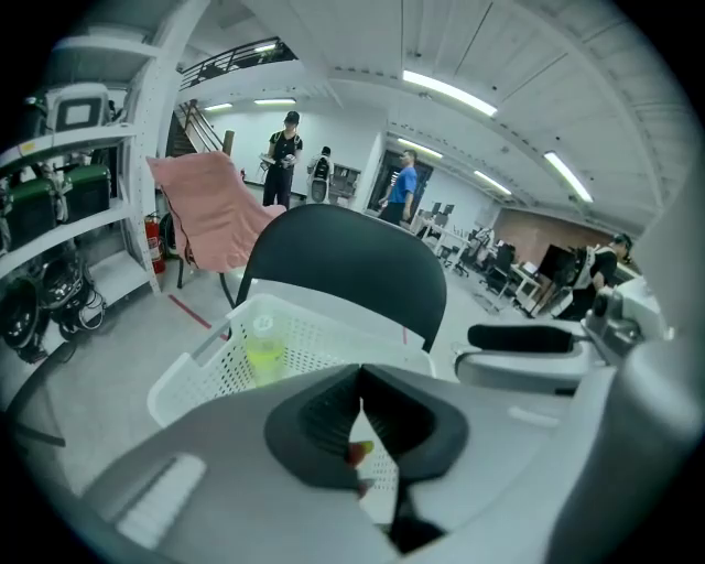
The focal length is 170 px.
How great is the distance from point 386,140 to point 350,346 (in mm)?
5620

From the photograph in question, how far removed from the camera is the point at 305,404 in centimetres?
6.5

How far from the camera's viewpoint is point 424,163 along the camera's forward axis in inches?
174.29

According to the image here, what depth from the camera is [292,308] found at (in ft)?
0.936

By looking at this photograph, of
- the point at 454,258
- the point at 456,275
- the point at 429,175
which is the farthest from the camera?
the point at 429,175

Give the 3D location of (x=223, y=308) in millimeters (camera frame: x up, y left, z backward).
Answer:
(-178, 859, -877)

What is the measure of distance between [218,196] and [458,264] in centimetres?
414.8

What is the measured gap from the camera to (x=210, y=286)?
3.178 ft

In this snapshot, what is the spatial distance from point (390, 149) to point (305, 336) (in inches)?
245.43

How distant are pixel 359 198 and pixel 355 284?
420.1cm

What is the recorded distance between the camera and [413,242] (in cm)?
33.0

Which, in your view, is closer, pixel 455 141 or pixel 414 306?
pixel 414 306

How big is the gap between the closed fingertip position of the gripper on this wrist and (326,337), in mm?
208

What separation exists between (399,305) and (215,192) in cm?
78.0

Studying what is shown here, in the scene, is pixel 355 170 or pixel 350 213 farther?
pixel 355 170

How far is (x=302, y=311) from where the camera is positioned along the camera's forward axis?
285 mm

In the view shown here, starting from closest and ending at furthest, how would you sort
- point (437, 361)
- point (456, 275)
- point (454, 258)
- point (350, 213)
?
point (350, 213) → point (437, 361) → point (456, 275) → point (454, 258)

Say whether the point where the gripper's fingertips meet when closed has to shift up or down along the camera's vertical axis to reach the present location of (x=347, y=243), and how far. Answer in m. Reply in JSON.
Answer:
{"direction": "up", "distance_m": 0.128}

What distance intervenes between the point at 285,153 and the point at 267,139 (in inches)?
114.48

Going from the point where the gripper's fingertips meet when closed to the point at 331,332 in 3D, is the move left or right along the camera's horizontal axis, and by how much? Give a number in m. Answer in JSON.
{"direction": "left", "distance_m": 0.057}

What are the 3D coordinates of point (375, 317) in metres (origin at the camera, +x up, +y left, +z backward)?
(-0.296, -0.136, -1.307)

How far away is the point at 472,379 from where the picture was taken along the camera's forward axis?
0.084m

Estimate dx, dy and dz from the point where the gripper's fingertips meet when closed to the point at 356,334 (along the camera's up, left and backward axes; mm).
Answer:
(-42, 11, -177)

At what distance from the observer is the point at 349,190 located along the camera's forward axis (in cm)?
348.2

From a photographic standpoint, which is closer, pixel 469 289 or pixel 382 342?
pixel 382 342

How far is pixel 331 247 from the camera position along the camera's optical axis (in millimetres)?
326

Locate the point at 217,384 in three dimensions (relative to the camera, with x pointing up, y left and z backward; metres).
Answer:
(-0.170, 0.229, -0.195)
